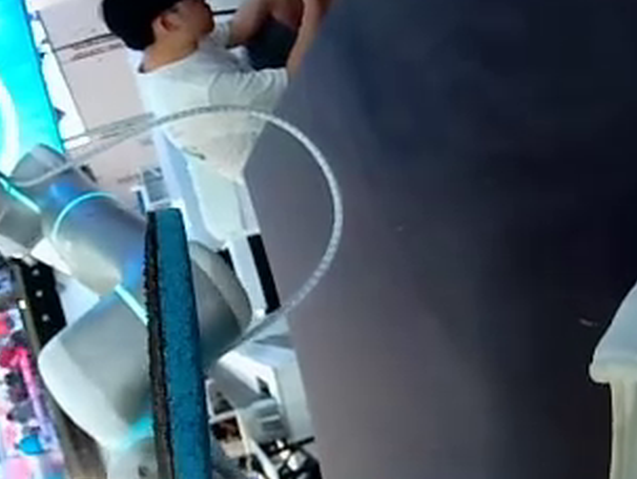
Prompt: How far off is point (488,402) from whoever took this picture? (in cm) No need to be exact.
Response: roughly 36 centimetres

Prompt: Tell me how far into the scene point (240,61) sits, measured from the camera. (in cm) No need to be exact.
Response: roughly 123 centimetres

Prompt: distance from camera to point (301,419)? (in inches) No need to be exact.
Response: roughly 94 inches

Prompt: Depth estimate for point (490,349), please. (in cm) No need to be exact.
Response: roughly 36 centimetres

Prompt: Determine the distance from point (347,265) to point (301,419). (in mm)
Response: roughly 2030 millimetres

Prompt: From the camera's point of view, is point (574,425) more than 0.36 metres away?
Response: no

